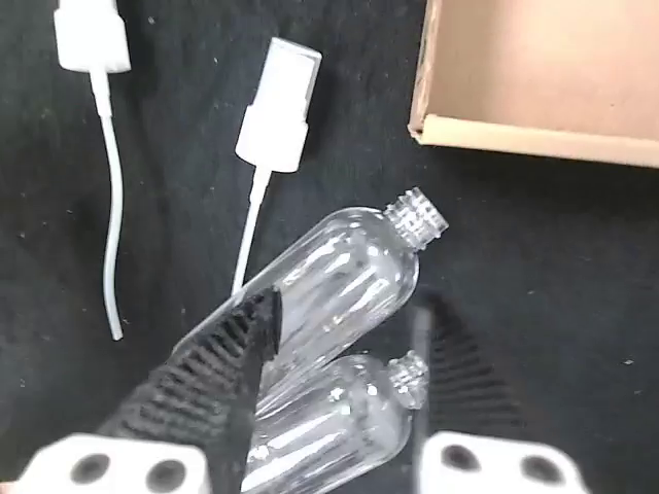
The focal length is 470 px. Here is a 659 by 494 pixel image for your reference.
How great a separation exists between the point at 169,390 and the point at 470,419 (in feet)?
0.188

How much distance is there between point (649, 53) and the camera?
0.152 meters

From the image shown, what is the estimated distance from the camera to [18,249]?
20.2 centimetres

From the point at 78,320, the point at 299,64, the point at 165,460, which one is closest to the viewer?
the point at 165,460

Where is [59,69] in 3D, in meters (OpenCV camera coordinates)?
(-0.100, -0.065, 0.178)

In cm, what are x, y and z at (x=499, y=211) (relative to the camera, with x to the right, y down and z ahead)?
(6.5, -1.1, 17.2)

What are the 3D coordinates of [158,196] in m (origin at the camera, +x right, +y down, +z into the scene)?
(-0.066, -0.018, 0.187)

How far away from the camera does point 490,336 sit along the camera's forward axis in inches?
7.28

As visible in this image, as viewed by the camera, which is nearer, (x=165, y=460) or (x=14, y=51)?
(x=165, y=460)

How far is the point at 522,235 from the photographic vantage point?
6.84 inches

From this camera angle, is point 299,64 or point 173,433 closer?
point 173,433

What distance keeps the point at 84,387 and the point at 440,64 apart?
0.207 metres

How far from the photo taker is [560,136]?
11.3 cm

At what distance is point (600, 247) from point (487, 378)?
0.105 metres

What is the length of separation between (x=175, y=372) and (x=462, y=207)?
11.9 cm

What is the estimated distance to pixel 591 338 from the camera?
18.3 centimetres

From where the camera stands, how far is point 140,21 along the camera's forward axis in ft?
0.558

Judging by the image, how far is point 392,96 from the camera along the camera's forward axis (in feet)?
0.544

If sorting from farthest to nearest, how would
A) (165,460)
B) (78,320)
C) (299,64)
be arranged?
(78,320) > (299,64) > (165,460)

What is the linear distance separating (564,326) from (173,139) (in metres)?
0.167

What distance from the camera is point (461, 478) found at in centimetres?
7.3

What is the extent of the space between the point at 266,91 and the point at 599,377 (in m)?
0.169
